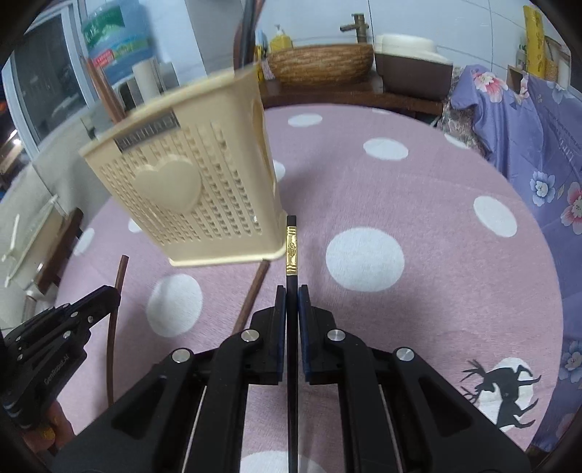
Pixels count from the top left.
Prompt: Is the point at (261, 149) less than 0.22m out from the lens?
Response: yes

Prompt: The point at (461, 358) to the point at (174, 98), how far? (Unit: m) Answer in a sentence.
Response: That's roughly 0.253m.

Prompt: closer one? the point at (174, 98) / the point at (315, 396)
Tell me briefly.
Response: Should be the point at (174, 98).

